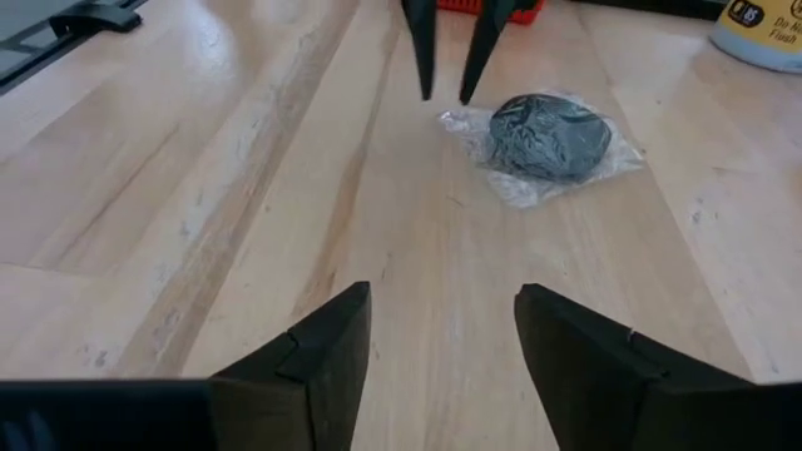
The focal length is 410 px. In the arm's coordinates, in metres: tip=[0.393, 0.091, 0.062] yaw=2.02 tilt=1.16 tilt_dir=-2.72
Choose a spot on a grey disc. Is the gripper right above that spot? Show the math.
Grey disc: pixel (549, 133)
Going straight down, the gripper lands at: (417, 397)
Offset right in the image ≈ 0.080 m
Offset up in the image ≈ 0.149 m
Image right, in the arm's axes = (cos(yaw), sin(yaw)) = (cos(2.02), sin(2.02)) = (-0.434, 0.901)
Image up, in the arm's axes = (-sin(yaw), cos(yaw)) = (-0.901, -0.434)
Move = offset right · image right + offset up · image up = 0.080 · (-0.434, 0.901) + 0.149 · (-0.901, -0.434) = (-0.169, 0.007) m
New position = tip + move = (0.393, 0.091) + (-0.169, 0.007) = (0.224, 0.098) m
Length of the move = √((-0.169)² + 0.007²) = 0.169 m
Lined up (within 0.02 m)? 0.169 ≥ 0.02, so no
